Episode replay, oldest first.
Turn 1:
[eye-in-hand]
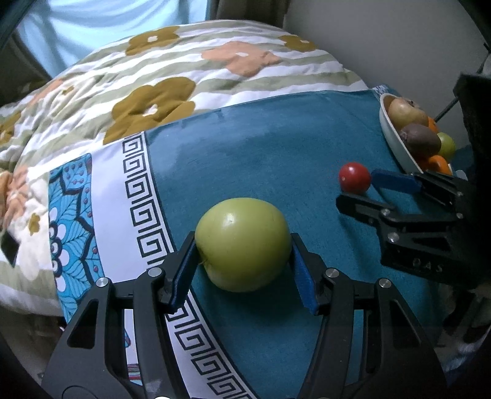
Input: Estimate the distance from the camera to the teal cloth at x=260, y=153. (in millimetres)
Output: 167 millimeters.
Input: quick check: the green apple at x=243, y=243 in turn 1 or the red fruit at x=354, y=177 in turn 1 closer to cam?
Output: The green apple.
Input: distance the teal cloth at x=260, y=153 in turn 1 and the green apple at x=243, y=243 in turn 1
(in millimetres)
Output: 103 millimeters.
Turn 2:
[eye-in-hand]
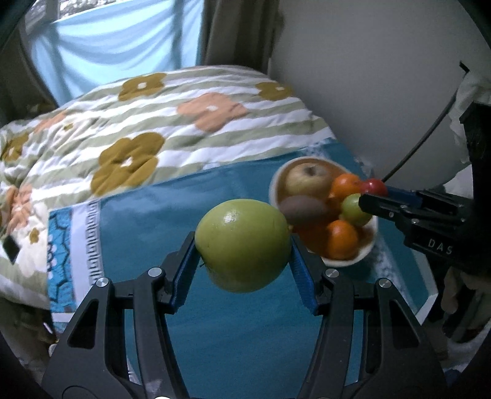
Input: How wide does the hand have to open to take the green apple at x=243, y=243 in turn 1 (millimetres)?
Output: 48 millimeters.
